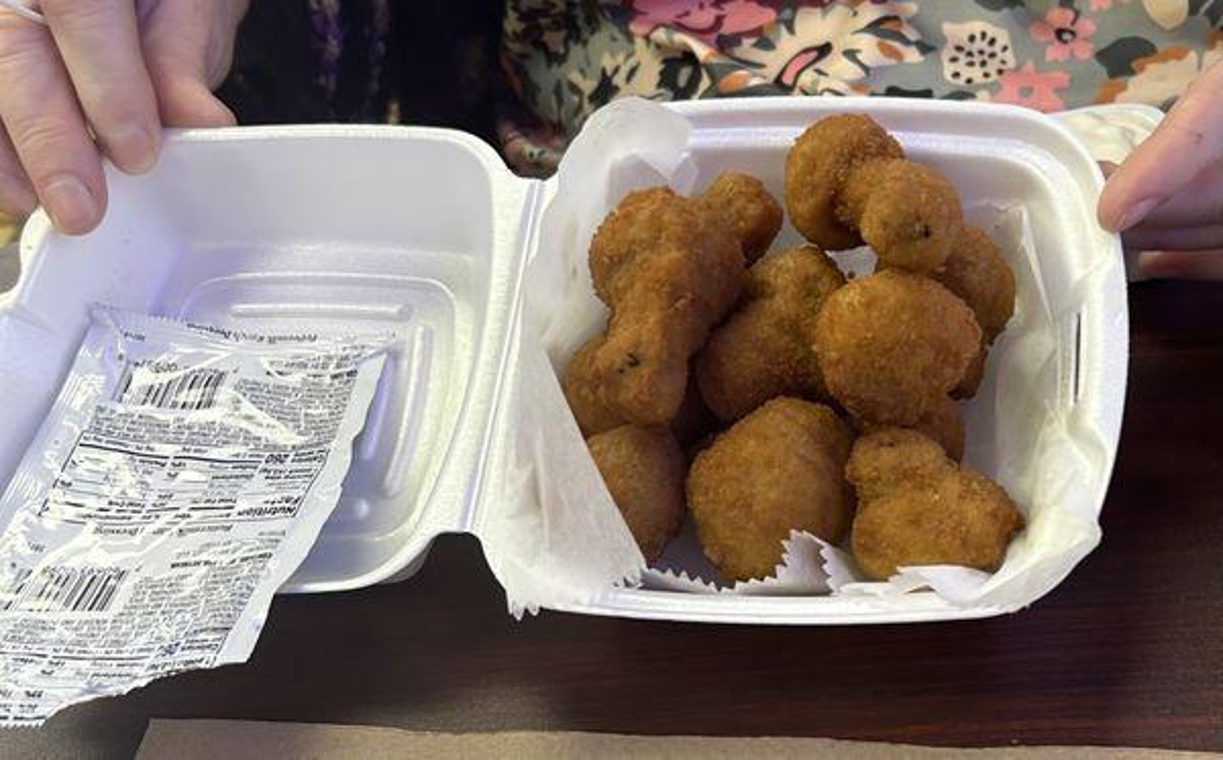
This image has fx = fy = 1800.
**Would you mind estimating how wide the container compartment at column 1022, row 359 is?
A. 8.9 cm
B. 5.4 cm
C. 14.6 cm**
C.

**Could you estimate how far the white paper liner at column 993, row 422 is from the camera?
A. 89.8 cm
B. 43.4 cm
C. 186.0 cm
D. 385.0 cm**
B.

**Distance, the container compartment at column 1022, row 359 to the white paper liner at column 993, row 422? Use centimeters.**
1.7 cm

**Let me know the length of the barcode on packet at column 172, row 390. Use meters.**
0.027 m

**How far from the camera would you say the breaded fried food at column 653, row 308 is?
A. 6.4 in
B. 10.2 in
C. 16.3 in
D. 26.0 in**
C.

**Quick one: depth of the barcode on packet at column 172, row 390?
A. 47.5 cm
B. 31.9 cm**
A.

